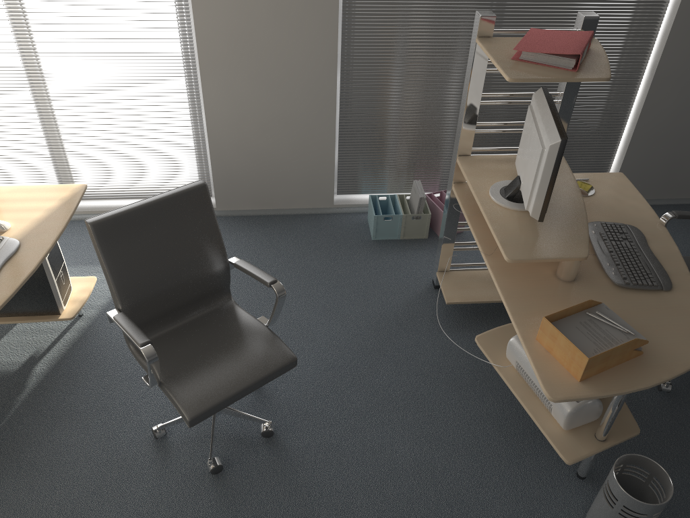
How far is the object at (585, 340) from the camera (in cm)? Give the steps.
Edges: (536, 338), (647, 342)
True size ≈ 40.0 cm
Size in pixels = √((647 − 536)² + (342 − 338)²) = 111 px
Focal length ≈ 600 px
Distance = focal length × true size / size in pixels = 600 × 40.0 / 111 = 216.2 cm
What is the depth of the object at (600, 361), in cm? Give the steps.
Edges: (539, 342), (642, 353)
True size ≈ 37.8 cm
Size in pixels = √((642 − 539)² + (353 − 342)²) = 104 px
Distance = focal length × true size / size in pixels = 600 × 37.8 / 104 = 218.1 cm
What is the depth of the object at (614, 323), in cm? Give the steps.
Edges: (595, 311), (634, 335)
True size ≈ 16.7 cm
Size in pixels = √((634 − 595)² + (335 − 311)²) = 46 px
Distance = focal length × true size / size in pixels = 600 × 16.7 / 46 = 217.8 cm
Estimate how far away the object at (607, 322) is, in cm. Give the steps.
Edges: (586, 312), (633, 334)
True size ≈ 19.3 cm
Size in pixels = √((633 − 586)² + (334 − 312)²) = 52 px
Distance = focal length × true size / size in pixels = 600 × 19.3 / 52 = 222.7 cm
